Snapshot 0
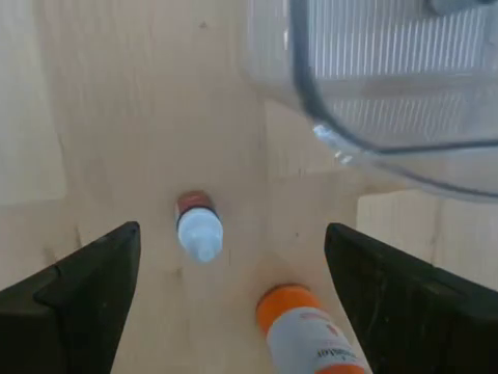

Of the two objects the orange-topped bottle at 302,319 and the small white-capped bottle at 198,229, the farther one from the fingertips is the orange-topped bottle.
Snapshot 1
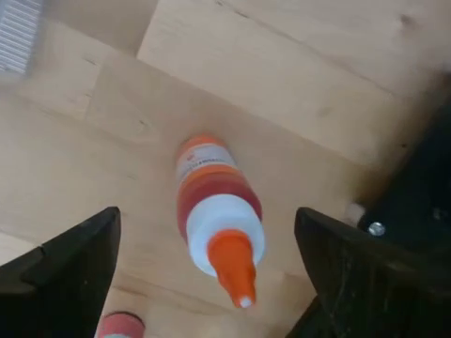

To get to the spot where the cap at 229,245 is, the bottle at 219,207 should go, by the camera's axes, 0.2 cm right, 1.1 cm down and 1.1 cm back.
